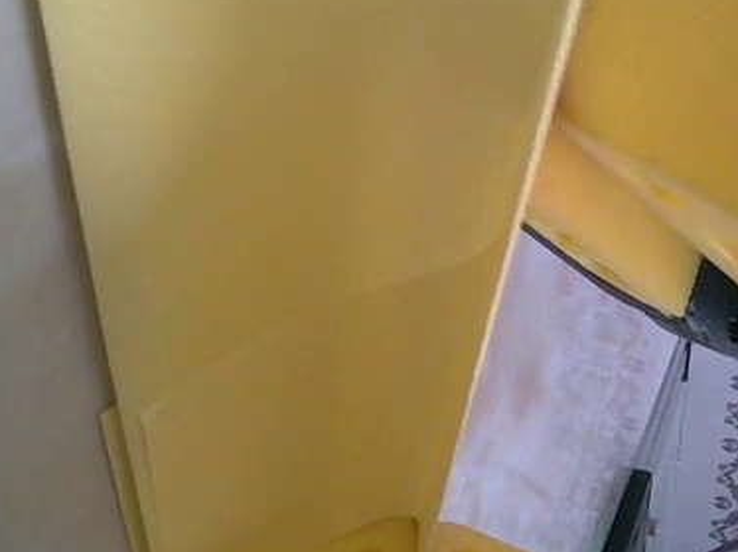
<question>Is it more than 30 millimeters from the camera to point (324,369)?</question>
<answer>Yes.</answer>
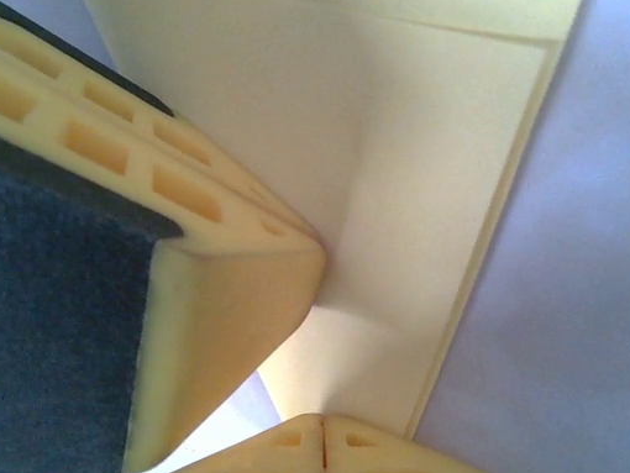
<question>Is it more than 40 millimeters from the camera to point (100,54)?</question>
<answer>Yes.</answer>
